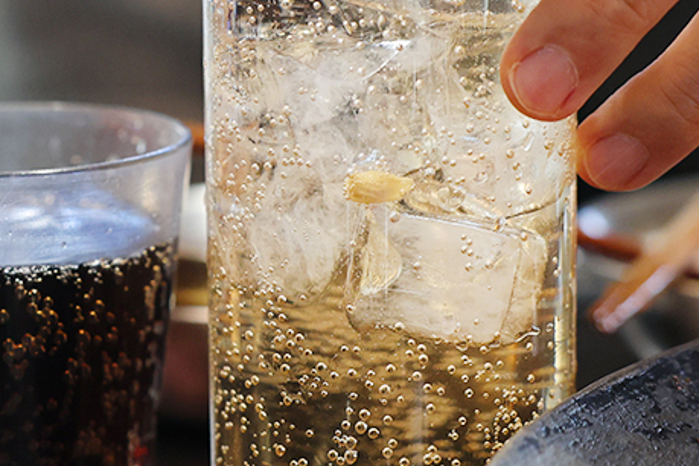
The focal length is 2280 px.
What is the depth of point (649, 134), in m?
0.375
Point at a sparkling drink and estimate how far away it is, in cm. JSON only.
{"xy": [366, 233], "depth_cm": 35.2}
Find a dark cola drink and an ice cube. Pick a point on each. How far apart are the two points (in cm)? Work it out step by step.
Dark cola drink: pixel (8, 399), depth: about 37.2 cm
Ice cube: pixel (445, 277), depth: about 35.2 cm
Offset in the image plane: about 7.4 cm
Depth offset = 37.2 - 35.2 = 2.0 cm
Straight-line distance = sqrt(offset in the image plane^2 + depth offset^2) = sqrt(7.4^2 + 2.0^2) = 7.7 cm
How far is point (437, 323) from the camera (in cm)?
35.3
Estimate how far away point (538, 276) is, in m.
0.362
